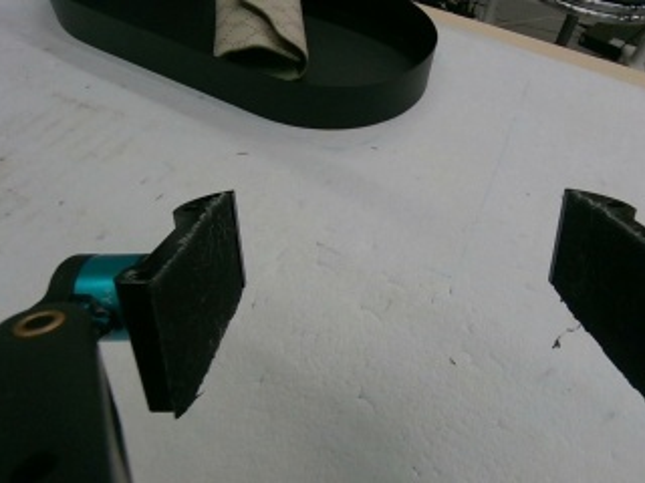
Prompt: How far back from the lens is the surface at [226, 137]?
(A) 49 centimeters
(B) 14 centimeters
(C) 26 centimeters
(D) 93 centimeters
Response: (C) 26 centimeters

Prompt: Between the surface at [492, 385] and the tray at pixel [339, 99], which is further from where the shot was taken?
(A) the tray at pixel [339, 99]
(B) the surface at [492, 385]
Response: (A) the tray at pixel [339, 99]

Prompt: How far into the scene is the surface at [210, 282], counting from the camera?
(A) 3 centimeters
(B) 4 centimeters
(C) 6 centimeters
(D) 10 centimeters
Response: (D) 10 centimeters

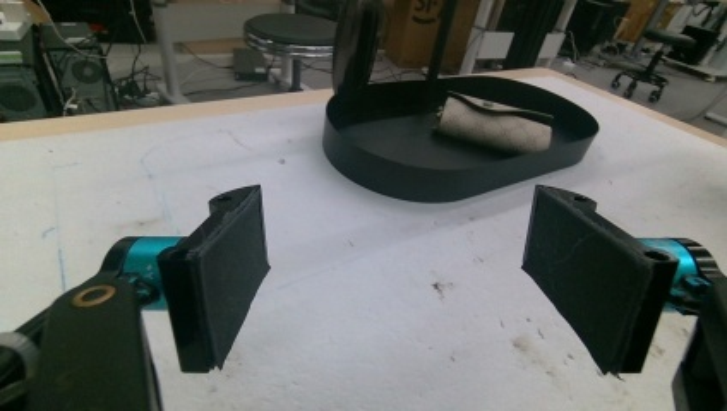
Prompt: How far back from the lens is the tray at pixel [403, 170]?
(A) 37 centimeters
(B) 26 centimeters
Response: (B) 26 centimeters

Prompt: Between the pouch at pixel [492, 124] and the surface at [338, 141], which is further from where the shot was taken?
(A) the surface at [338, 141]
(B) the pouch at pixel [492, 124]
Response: (B) the pouch at pixel [492, 124]

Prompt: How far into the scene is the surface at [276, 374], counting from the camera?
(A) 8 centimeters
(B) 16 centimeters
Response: (B) 16 centimeters

